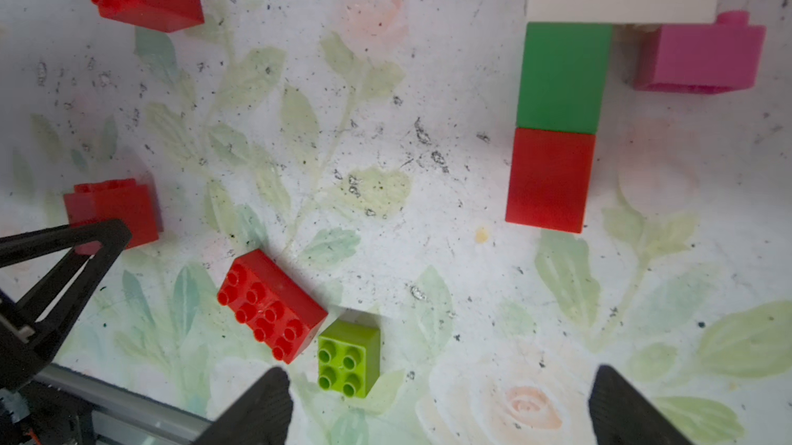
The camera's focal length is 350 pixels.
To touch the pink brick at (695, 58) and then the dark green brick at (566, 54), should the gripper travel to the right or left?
left
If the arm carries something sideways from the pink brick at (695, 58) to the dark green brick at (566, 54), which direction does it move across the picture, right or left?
left
